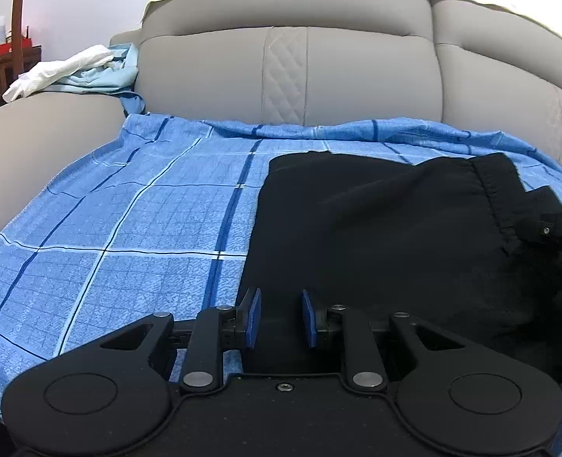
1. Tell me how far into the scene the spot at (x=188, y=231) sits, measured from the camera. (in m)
0.236 m
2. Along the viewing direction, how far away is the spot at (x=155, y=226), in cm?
24.0 cm
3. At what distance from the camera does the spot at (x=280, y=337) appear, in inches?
5.2 in
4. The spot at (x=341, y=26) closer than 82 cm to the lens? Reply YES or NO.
YES
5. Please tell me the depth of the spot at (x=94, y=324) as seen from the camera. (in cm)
15.8 cm
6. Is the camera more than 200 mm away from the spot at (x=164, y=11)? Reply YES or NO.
YES
